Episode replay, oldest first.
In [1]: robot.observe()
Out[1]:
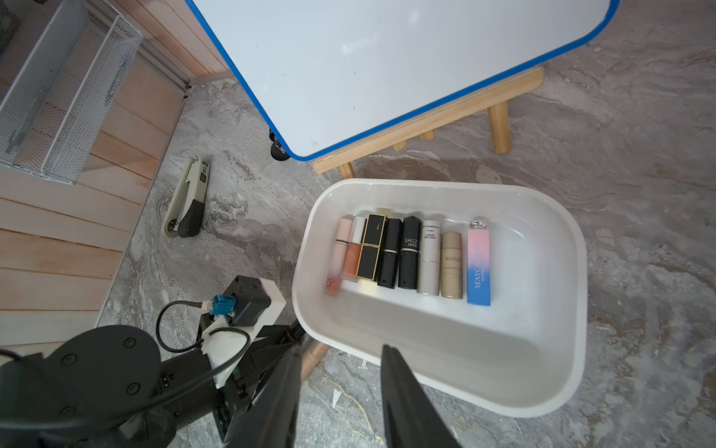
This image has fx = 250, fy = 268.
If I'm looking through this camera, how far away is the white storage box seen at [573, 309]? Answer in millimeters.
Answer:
183
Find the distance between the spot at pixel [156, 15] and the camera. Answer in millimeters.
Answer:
528
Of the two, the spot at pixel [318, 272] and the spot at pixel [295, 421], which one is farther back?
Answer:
spot at pixel [318, 272]
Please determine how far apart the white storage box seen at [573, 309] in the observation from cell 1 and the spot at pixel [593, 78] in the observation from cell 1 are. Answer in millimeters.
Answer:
245
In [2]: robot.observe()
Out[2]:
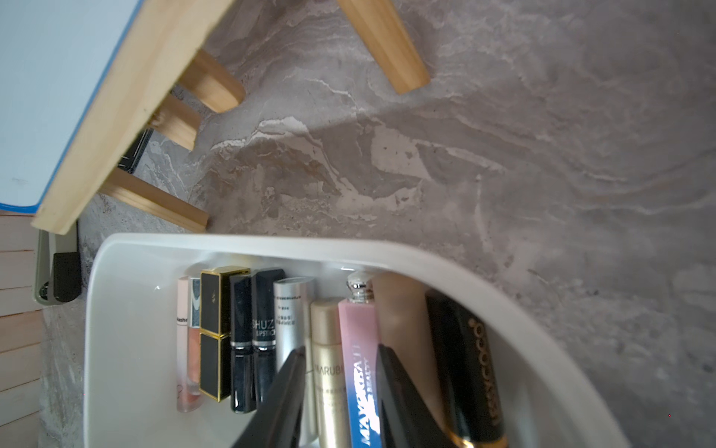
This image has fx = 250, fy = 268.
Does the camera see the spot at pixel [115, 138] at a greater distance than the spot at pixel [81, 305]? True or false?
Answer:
false
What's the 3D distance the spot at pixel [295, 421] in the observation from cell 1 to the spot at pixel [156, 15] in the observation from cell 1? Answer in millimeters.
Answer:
753
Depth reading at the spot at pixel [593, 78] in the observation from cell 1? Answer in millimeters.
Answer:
270
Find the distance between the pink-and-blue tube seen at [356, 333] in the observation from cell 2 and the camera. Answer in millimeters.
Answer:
108
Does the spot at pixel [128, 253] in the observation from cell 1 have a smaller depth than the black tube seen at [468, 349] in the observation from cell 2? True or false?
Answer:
false
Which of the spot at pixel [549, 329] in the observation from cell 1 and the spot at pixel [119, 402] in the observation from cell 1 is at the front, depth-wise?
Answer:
spot at pixel [119, 402] in the observation from cell 1
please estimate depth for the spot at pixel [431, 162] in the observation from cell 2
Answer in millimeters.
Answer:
118
